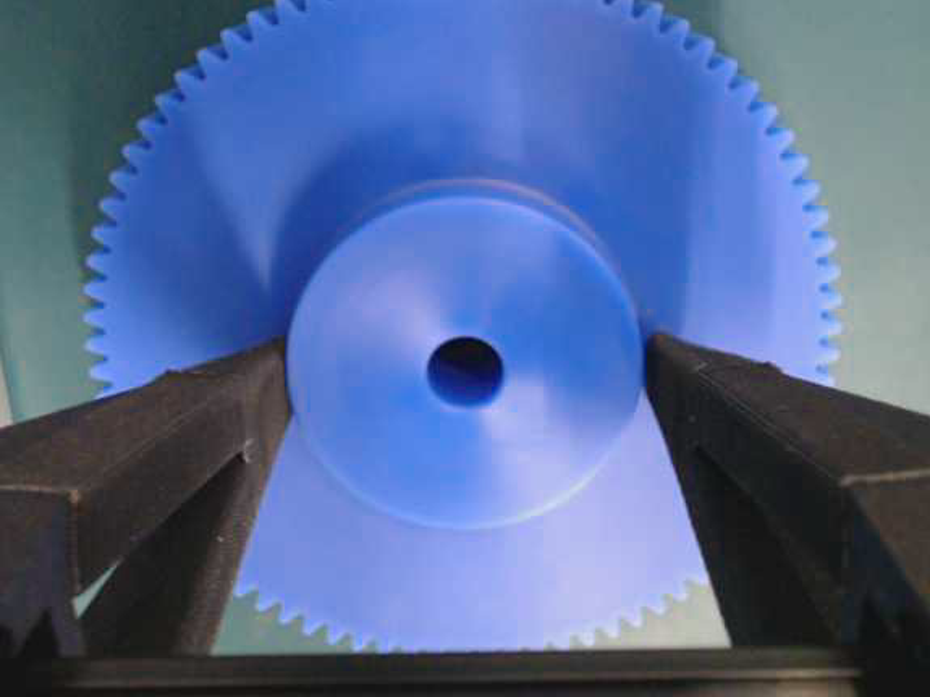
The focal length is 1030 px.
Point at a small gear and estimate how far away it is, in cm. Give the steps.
Pixel: (465, 178)
Edge pixels: (275, 6), (670, 594)
Size in pixels = √((670 - 275)² + (594 - 6)²) = 708 px
Actual size ≈ 11.9 cm
Distance from the camera = focal length × actual size / size in pixels = 1030 × 11.9 / 708 = 17.3 cm
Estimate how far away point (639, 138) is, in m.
0.161
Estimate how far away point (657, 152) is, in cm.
16.2
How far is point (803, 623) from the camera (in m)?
0.125
